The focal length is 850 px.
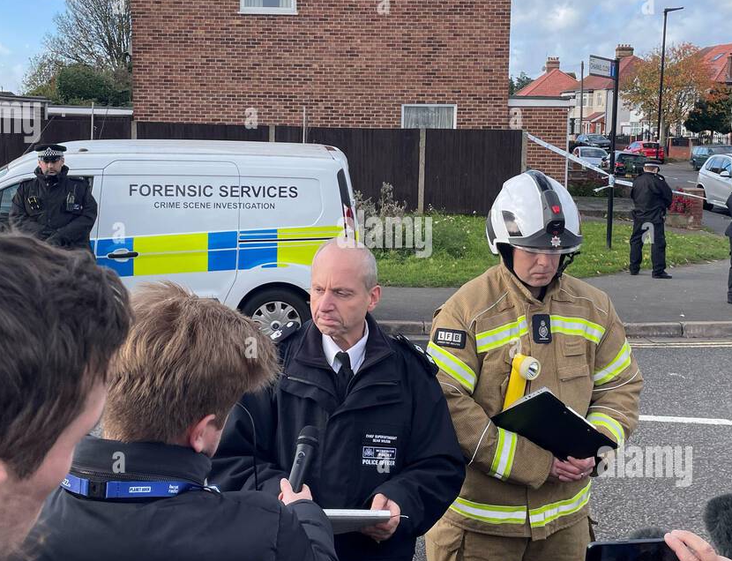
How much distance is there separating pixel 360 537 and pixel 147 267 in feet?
19.5

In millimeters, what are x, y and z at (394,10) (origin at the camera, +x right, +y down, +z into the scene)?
(666, -6253, 19623)

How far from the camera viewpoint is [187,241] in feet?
26.8

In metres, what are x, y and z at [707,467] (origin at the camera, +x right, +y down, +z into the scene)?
(2.33, 1.27, 5.74)

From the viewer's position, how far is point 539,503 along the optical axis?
3049mm

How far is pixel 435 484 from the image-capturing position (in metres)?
2.68

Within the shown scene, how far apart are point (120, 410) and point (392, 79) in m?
18.9

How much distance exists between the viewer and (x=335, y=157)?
8.80 meters

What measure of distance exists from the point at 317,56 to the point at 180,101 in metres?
3.34

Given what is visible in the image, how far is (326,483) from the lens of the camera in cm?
263

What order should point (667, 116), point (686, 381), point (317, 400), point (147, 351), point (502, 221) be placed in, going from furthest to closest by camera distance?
point (667, 116), point (686, 381), point (502, 221), point (317, 400), point (147, 351)

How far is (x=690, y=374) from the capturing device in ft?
27.2

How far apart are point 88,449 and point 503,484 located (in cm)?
175

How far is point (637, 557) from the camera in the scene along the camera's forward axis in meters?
1.69

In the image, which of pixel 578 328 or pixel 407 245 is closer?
pixel 578 328

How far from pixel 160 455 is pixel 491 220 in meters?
1.88

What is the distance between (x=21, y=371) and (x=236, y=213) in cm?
733

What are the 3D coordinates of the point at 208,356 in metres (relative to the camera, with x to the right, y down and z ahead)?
(-0.33, 0.16, 1.81)

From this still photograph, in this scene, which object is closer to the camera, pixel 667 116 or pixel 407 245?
pixel 407 245

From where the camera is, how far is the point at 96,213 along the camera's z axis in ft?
26.0

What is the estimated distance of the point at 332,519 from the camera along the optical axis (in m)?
2.31

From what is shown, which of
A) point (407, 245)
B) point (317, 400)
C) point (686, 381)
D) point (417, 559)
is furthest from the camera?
point (407, 245)

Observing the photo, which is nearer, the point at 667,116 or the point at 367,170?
the point at 367,170
